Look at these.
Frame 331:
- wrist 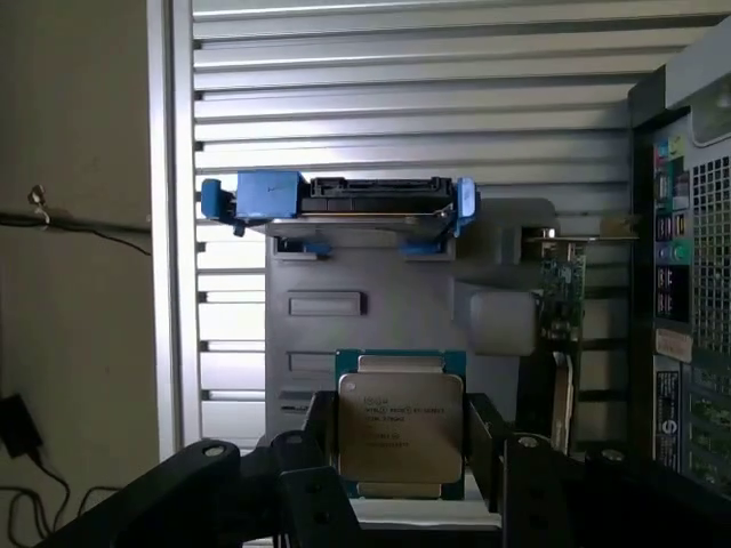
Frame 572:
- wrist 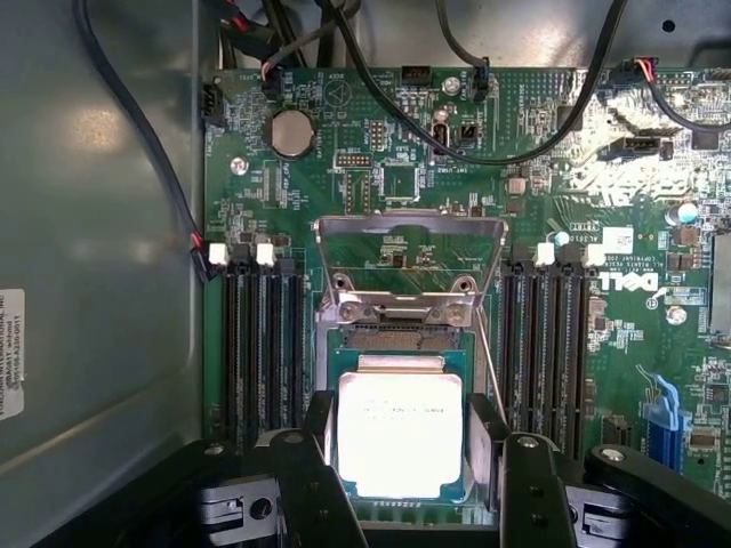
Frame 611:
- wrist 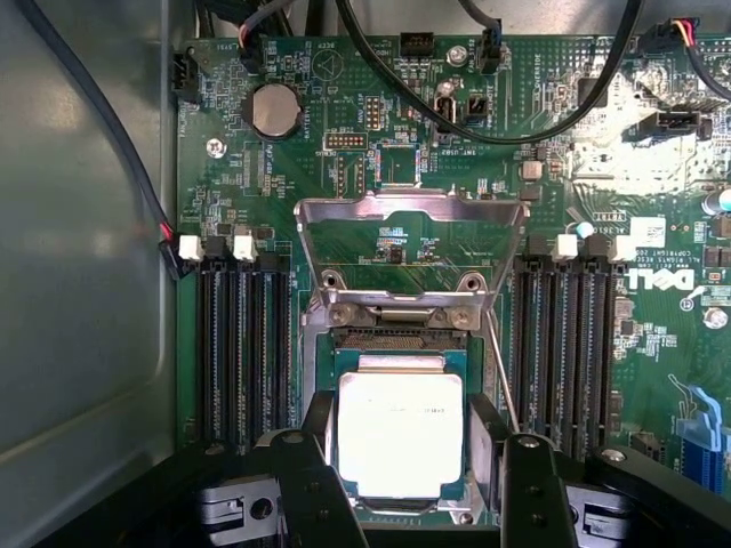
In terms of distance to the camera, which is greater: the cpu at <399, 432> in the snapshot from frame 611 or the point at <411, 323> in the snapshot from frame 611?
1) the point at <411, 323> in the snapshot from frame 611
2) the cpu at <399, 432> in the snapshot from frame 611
1
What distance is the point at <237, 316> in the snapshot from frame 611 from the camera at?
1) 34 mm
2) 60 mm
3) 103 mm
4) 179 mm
4
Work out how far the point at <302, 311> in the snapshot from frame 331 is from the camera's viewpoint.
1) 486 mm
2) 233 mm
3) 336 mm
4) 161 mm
3
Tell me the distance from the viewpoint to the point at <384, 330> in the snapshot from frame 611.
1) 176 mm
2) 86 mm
1
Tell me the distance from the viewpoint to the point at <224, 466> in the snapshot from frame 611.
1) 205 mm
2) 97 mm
2
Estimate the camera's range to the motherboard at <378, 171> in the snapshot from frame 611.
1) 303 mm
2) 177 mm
2
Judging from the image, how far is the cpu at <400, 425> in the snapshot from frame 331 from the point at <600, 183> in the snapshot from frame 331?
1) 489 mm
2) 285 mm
2
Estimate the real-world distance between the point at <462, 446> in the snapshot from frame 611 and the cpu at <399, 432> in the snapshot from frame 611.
19 mm
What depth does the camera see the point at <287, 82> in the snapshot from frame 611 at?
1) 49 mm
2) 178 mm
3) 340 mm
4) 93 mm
2
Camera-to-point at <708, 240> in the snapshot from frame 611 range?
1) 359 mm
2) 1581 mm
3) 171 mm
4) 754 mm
3
